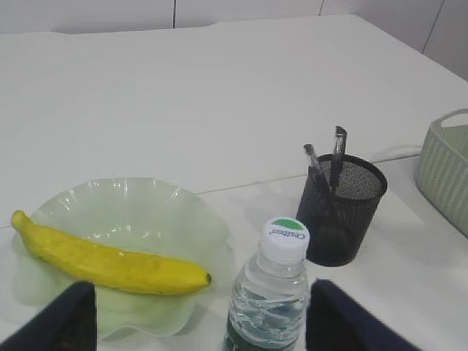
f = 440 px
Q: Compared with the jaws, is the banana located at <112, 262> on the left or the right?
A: Left
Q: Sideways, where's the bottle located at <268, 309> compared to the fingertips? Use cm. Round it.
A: Right by 5 centimetres
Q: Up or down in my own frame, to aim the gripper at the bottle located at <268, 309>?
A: Down
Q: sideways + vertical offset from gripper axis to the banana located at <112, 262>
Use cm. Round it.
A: Left by 9 centimetres and down by 16 centimetres
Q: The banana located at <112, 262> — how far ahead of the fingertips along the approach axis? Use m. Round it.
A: Around 0.30 metres
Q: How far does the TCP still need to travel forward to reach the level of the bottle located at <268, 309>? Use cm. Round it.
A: Around 17 centimetres
